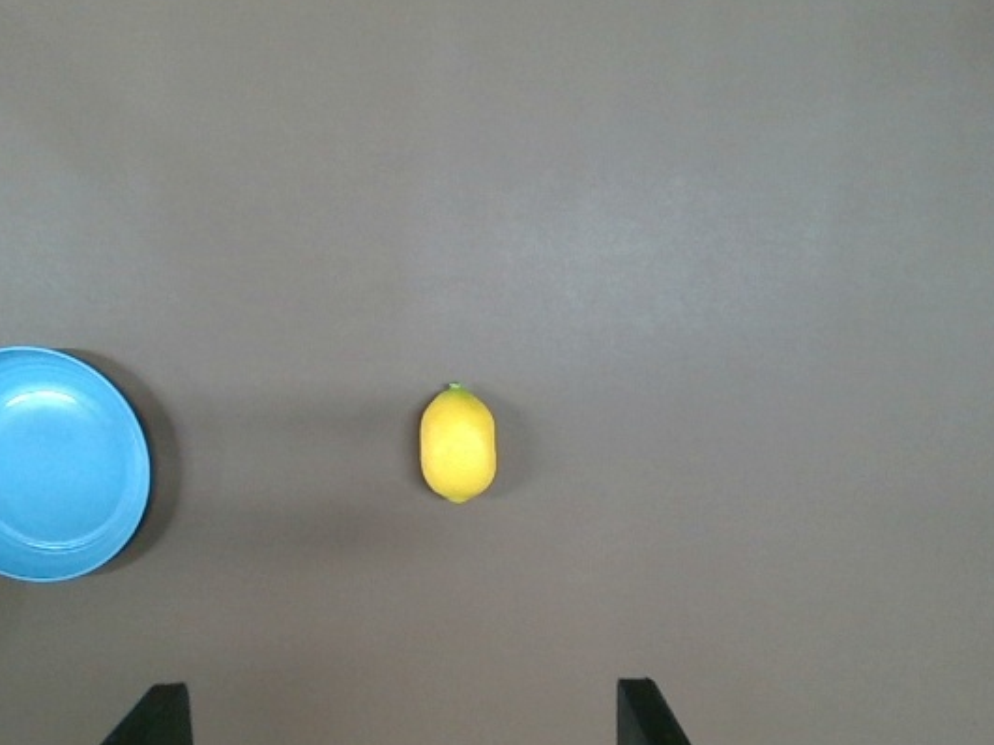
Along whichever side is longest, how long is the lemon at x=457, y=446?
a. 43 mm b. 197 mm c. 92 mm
c. 92 mm
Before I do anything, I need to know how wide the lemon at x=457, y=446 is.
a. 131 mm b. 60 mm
b. 60 mm
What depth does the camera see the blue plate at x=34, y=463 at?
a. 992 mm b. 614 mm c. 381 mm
b. 614 mm
